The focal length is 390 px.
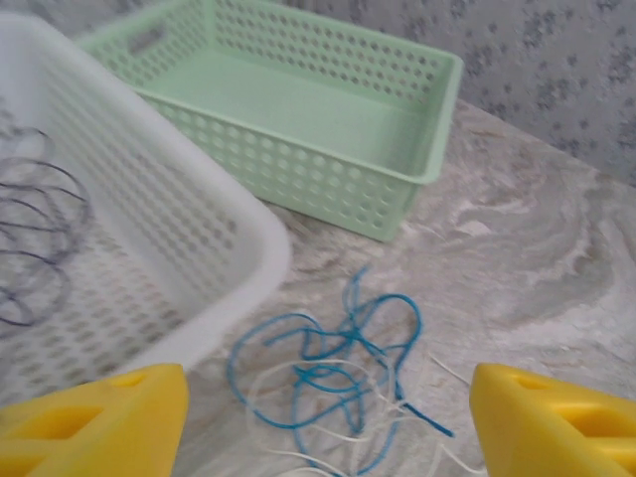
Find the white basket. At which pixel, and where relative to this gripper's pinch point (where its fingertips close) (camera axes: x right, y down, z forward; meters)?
[149,179], offset (-0.115, -0.074, 0.162)

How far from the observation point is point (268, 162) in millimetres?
320

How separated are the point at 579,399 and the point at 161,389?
0.08m

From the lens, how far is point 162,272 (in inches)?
11.23

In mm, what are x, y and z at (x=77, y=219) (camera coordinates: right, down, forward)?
(-196, -16, 308)

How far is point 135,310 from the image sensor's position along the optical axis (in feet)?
0.87

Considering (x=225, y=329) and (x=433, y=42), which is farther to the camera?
(x=433, y=42)

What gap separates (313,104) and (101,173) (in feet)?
0.87

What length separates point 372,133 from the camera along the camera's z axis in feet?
1.50

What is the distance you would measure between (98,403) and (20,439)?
12mm

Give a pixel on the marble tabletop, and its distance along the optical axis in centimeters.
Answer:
(527, 268), 35.3 centimeters

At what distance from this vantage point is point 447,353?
28.5 centimetres

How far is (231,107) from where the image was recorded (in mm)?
452

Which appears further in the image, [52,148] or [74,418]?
[52,148]

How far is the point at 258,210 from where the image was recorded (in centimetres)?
20.5

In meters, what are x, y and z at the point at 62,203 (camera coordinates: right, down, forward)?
(-0.214, -0.029, 0.316)

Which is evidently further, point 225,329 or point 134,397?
point 225,329

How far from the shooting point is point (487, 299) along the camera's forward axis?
12.69 inches

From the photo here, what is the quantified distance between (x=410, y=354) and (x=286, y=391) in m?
0.09
